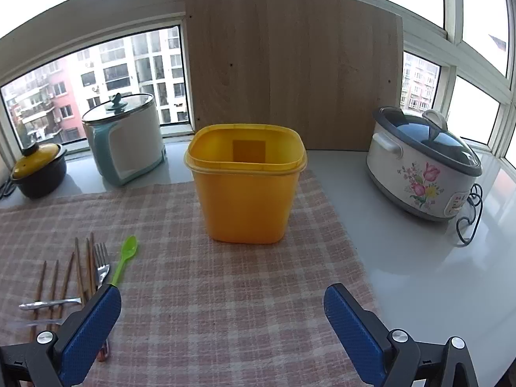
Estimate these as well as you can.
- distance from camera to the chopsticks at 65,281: 31 cm
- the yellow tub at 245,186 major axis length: 17 cm
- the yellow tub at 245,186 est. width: 12 cm
